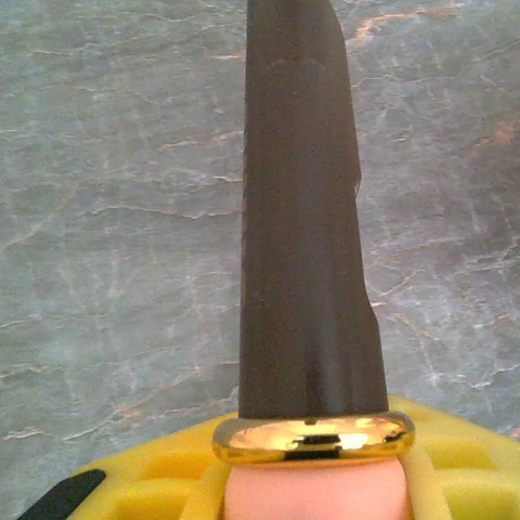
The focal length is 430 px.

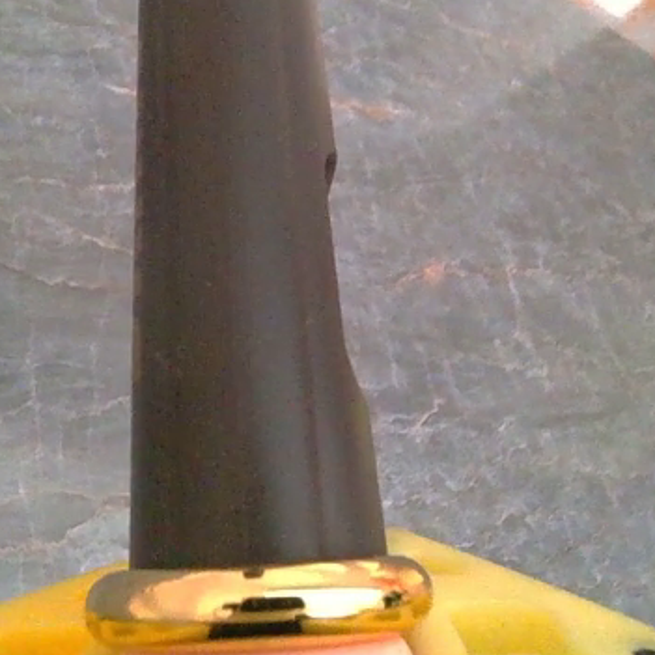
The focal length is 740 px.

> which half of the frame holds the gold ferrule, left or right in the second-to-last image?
Right.
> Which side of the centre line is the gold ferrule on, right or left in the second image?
Left.
